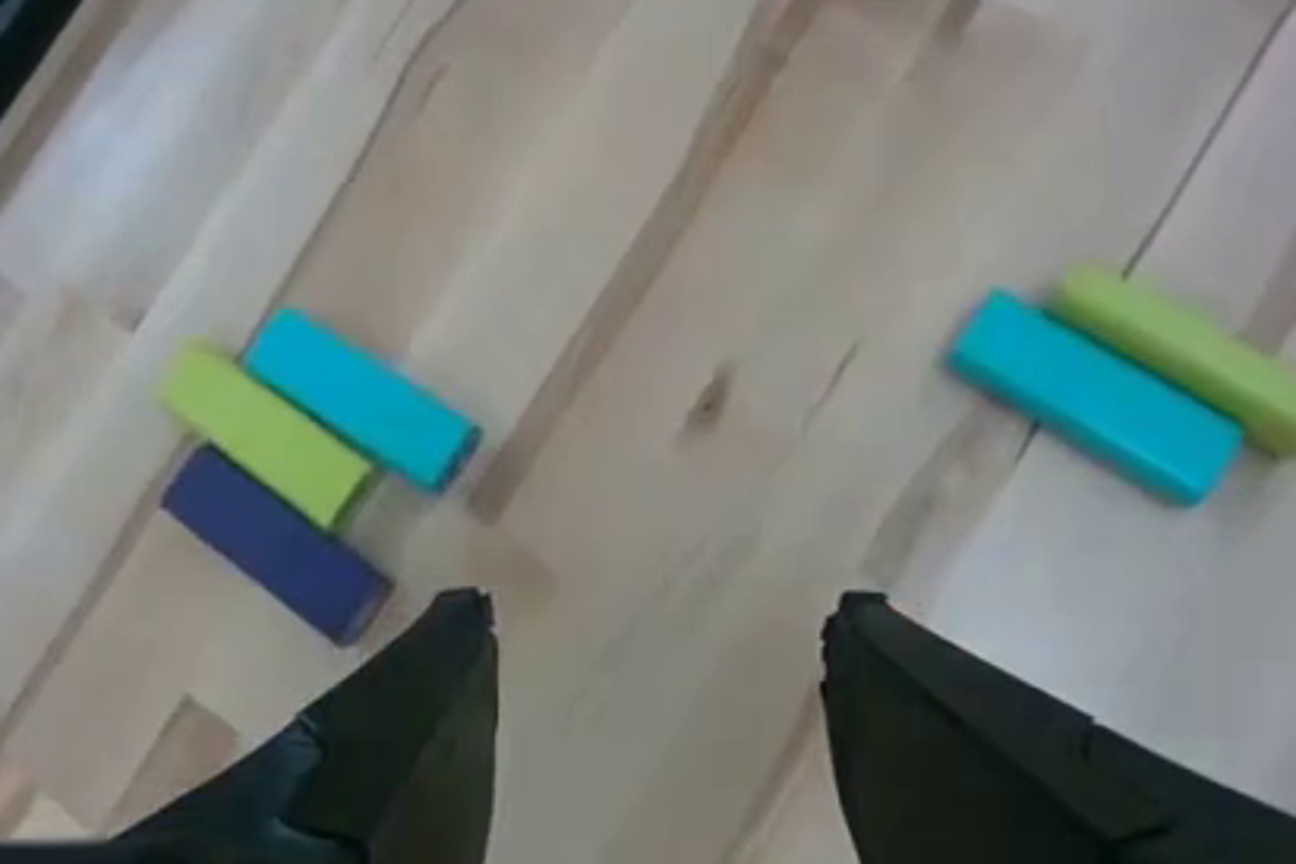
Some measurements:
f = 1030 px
| the dark purple block seen at (313, 572) camera range (cm) | 31 |
| longest side of the cyan block seen at (1105, 402) (cm) | 8 |
| distance camera to the cyan block seen at (1105, 402) (cm) | 27 |
